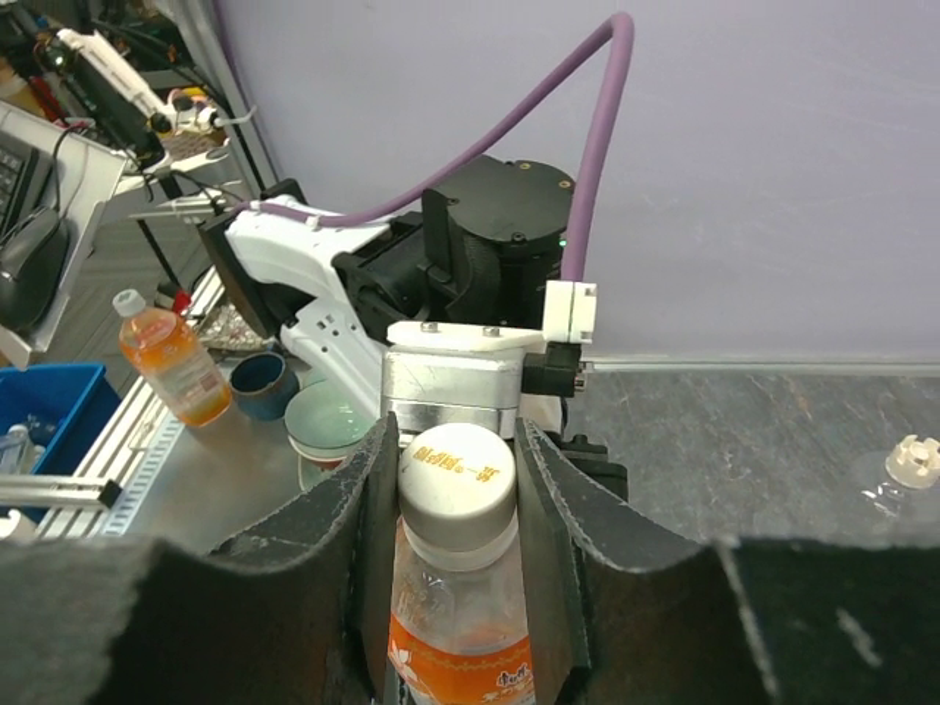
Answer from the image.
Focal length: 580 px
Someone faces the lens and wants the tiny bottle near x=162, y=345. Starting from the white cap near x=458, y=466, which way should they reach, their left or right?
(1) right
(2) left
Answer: (1)
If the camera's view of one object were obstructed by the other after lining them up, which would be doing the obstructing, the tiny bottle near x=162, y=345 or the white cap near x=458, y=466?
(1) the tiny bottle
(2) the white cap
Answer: (2)
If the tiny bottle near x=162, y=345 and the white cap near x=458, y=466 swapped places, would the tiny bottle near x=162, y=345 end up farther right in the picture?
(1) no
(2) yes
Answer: (2)
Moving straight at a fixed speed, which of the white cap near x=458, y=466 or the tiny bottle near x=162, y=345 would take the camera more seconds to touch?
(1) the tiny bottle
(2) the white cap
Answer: (1)
